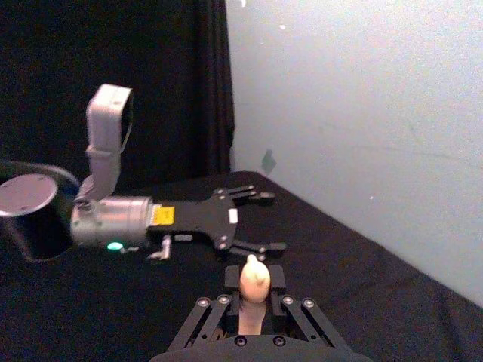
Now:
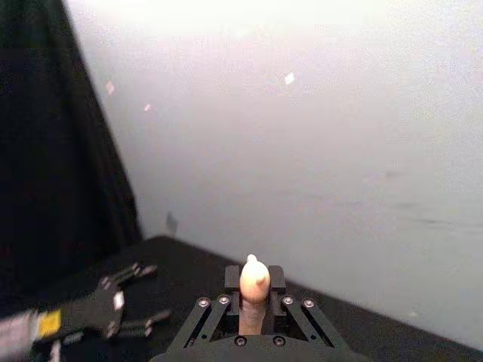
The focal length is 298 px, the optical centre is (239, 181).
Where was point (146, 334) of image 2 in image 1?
[260, 259]
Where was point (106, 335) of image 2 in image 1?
[218, 247]
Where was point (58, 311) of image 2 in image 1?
[173, 206]
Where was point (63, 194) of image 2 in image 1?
[171, 106]
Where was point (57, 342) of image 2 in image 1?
[168, 236]
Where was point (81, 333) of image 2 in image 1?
[190, 236]
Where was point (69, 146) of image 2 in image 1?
[187, 58]
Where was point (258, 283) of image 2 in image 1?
moved
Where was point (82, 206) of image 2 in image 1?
[185, 122]
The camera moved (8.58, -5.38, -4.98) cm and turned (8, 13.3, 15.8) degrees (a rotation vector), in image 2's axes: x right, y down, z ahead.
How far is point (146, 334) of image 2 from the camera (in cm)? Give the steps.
Match in image 1: (260, 259)
Lens distortion: small
Without the rotation = (260, 259) rotated by (-8, -13.3, -15.8) degrees = (218, 306)
Parallax in x = 218 - 146 = 72 px
Pixels from centre = 218 - 239 = -21 px
Depth = (focal length * move right - pixels from centre * move ahead) / parallax = (298 * 8.58 - (-21) * (-4.98)) / 72 = (2556.84 - 104.58) / 72 = 2452.26 / 72 = 34.1 cm
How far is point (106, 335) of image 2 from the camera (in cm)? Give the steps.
Match in image 1: (218, 247)
Lens distortion: small
Without the rotation = (218, 247) rotated by (-8, -13.3, -15.8) degrees = (171, 309)
Parallax in x = 171 - 106 = 65 px
Pixels from centre = 171 - 239 = -68 px
Depth = (focal length * move right - pixels from centre * move ahead) / parallax = (298 * 8.58 - (-68) * (-4.98)) / 65 = (2556.84 - 338.64) / 65 = 2218.2 / 65 = 34.1 cm
